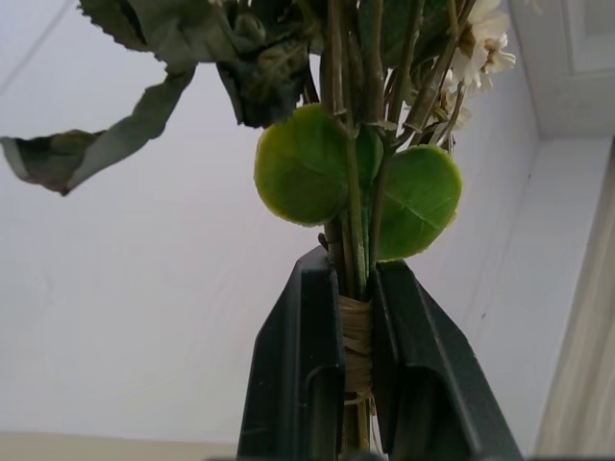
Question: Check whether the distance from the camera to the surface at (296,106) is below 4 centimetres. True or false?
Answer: false

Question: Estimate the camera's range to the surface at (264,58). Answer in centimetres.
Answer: around 7.4 centimetres

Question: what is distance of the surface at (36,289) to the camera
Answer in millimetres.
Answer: around 467 millimetres

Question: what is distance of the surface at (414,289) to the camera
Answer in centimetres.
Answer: around 7.9 centimetres

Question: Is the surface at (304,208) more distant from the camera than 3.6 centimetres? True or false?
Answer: true

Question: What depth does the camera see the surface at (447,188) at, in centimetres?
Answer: around 8.6 centimetres

